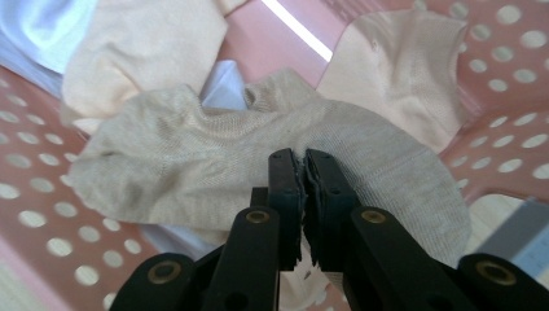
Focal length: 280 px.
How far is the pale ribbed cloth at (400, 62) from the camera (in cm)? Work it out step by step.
Actual span: about 7.2 cm
Endpoints: (344, 35), (456, 90)
Span in the image = sqrt((456 - 344)^2 + (90 - 35)^2) = 125 px
Depth = focal length * actual span / span in the image = 280 * 7.2 / 125 = 16.1 cm
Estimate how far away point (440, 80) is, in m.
0.156
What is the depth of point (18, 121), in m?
0.144
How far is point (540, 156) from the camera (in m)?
0.112
